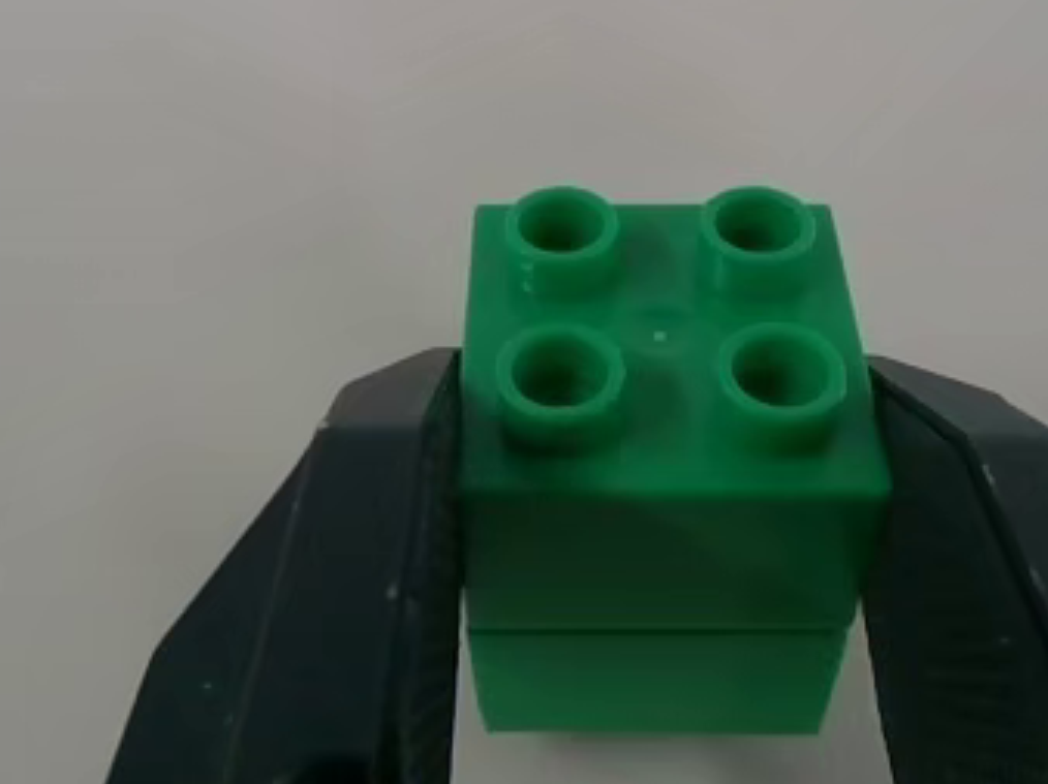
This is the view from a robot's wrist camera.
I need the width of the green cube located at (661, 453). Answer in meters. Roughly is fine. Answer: 0.03 m.
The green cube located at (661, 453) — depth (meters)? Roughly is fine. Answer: 0.09 m.
